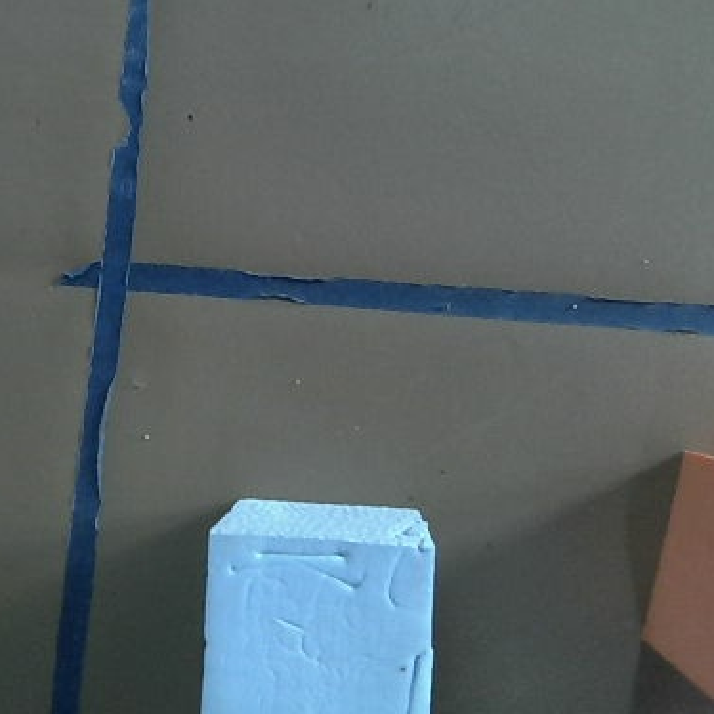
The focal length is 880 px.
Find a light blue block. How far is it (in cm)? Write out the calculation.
Pixel: (319, 590)
Endpoints: (206, 621), (431, 630)
Size in the image = sqrt((431 - 206)^2 + (630 - 621)^2) = 225 px
True size: about 5.6 cm
Distance = focal length * true size / size in the image = 880 * 5.6 / 225 = 21.9 cm
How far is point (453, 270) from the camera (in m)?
0.294
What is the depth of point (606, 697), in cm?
27.5
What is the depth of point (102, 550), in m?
0.294
